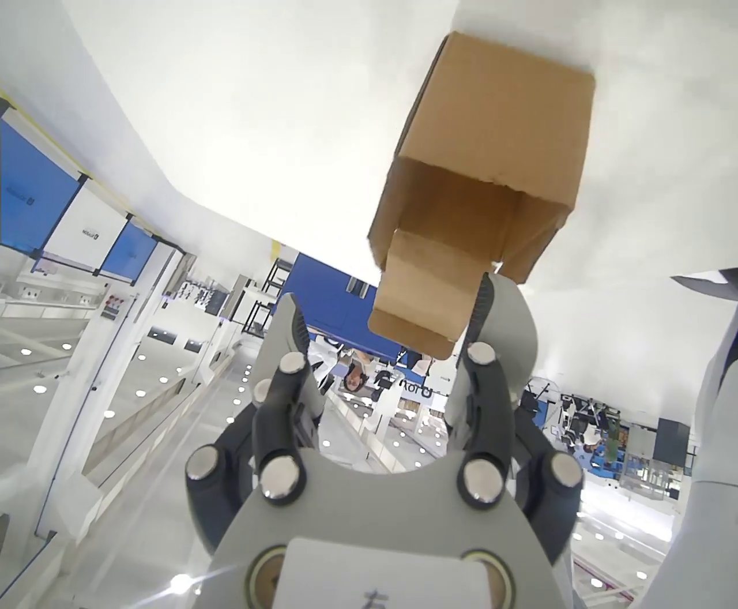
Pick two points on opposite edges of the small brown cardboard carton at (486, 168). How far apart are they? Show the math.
Real span ≈ 21.1 cm
Opposite edges: (428, 354), (524, 51)
Span in the image = √((524 − 428)² + (354 − 51)²) = 318 px
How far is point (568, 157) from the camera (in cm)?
12.3
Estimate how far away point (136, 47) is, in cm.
20.2
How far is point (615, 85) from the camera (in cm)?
12.9
